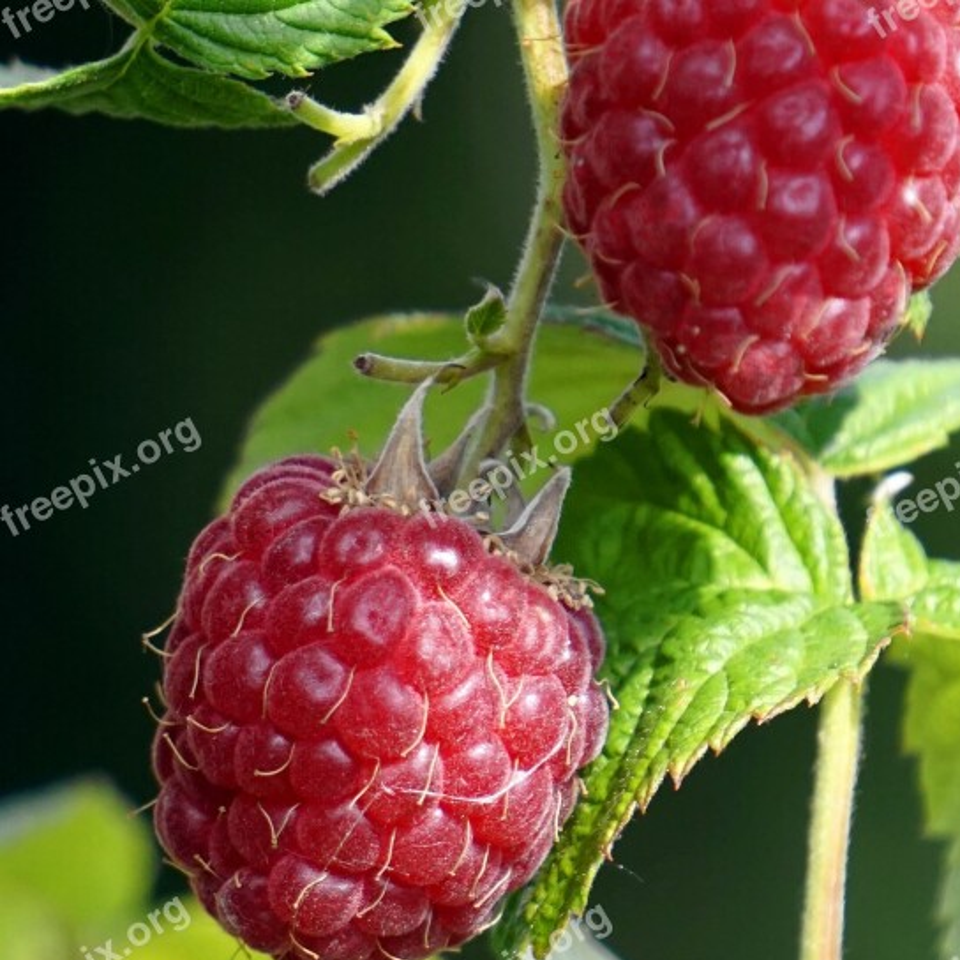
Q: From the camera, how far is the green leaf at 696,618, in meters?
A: ~0.126 m.
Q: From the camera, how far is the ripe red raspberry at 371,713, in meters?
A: ~0.112 m.
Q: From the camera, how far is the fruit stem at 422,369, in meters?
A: ~0.117 m.
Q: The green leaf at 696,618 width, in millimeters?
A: ~15 mm.
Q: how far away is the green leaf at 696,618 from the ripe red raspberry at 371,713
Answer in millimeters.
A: ~20 mm.
